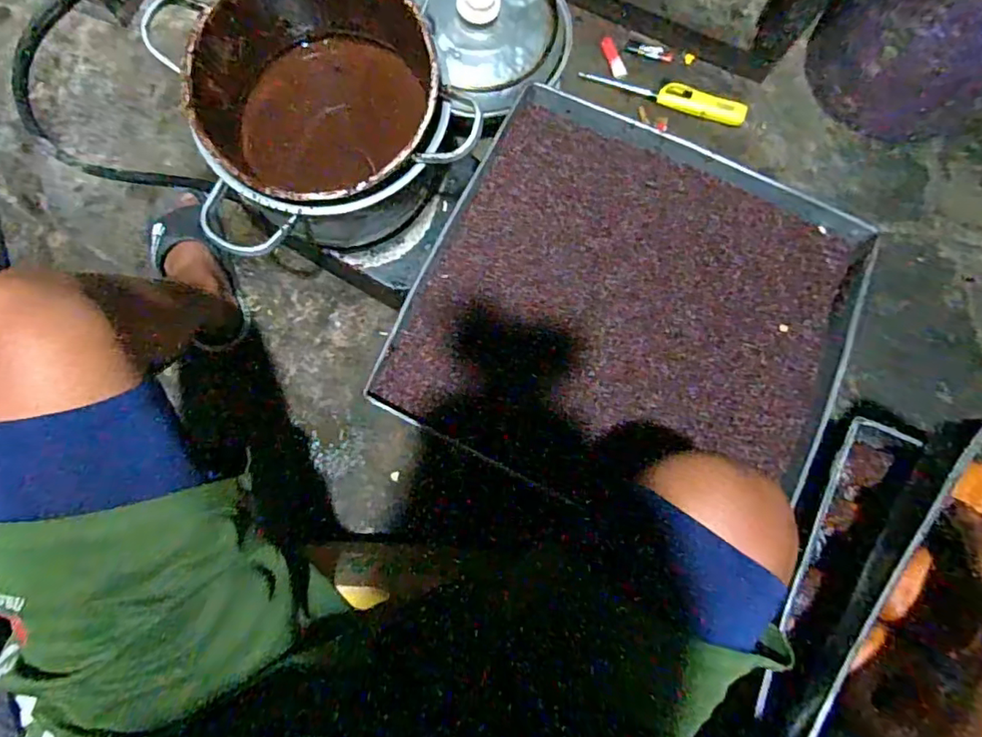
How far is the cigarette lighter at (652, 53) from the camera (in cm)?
94.1
